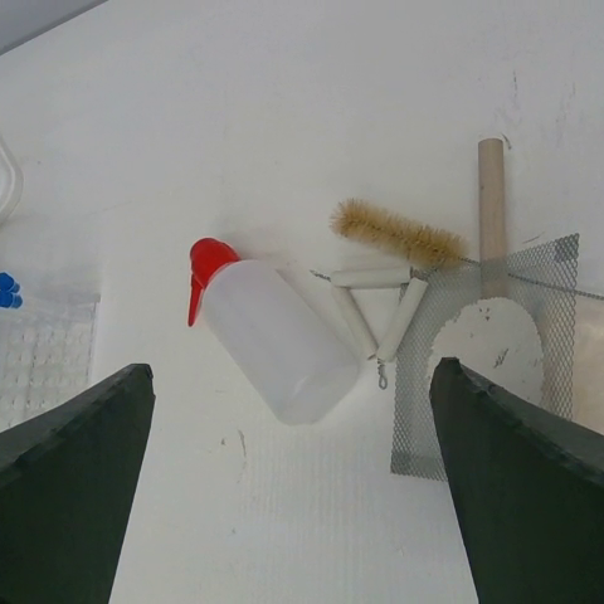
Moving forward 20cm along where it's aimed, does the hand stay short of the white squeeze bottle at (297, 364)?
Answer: No.
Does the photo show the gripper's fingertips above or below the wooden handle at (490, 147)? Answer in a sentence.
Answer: In the photo, the gripper's fingertips are below the wooden handle at (490, 147).
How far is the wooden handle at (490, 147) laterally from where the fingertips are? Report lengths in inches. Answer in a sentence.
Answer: For the fingers to line up with the wooden handle at (490, 147), the hand should shift 4.4in to the right.
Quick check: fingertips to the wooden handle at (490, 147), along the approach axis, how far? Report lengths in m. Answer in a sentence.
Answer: Only counting the approach direction, the wooden handle at (490, 147) is forward of the fingertip plane by 0.188m.
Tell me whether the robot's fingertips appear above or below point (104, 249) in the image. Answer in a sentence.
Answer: In the image, the robot's fingertips are below point (104, 249).
